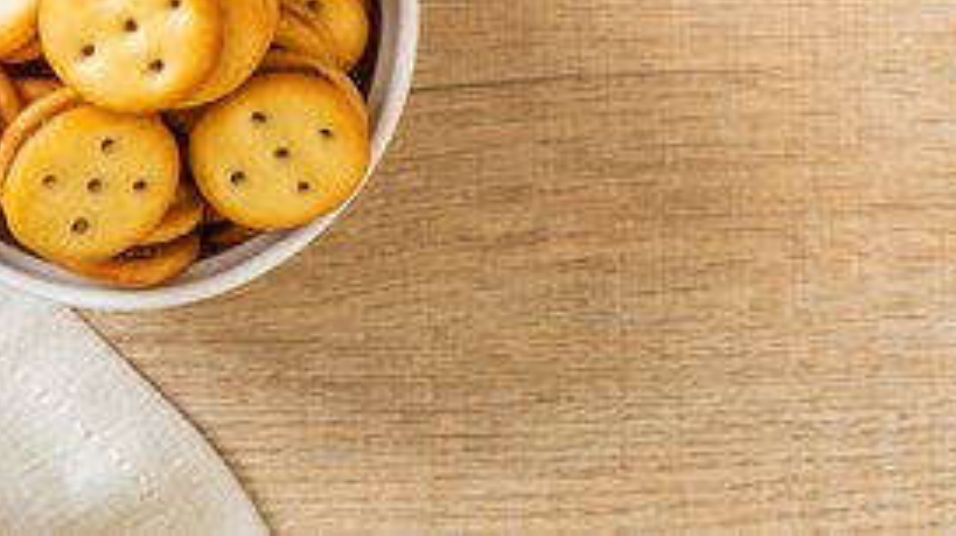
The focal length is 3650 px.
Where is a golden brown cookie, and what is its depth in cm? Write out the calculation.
Pixel: (131, 22)
Endpoints: (40, 8), (218, 40)
Apparent span = √((218 - 40)² + (40 - 8)²) = 181 px
Actual span ≈ 3.4 cm
Distance from the camera = focal length × actual span / apparent span = 3650 × 3.4 / 181 = 68.6 cm
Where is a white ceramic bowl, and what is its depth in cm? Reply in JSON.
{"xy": [211, 268], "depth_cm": 72.0}
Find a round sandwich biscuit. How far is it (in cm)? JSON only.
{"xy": [236, 5], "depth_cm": 68.2}
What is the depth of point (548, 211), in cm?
78.3
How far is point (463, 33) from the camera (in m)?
0.781
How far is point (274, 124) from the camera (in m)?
0.697
